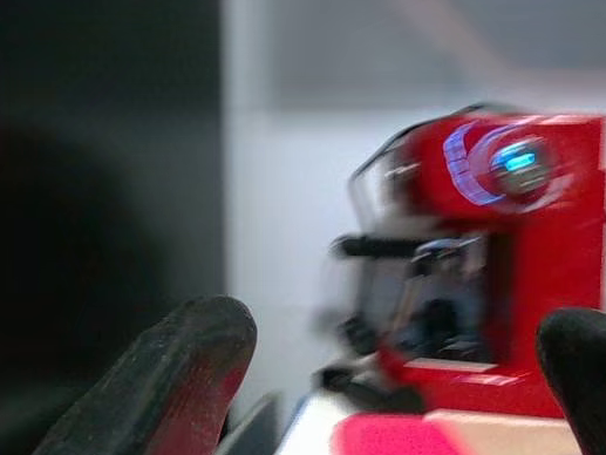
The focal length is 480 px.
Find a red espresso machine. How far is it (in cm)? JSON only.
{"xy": [503, 191], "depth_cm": 43.6}
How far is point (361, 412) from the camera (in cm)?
43.9
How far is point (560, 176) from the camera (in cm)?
43.2
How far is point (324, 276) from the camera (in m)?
0.668
